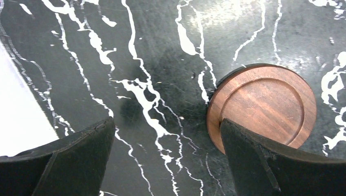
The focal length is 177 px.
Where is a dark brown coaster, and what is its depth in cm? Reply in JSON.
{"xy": [261, 106], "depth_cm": 13.8}
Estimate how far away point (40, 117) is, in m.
0.17
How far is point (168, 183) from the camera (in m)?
0.18
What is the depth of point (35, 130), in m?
0.17
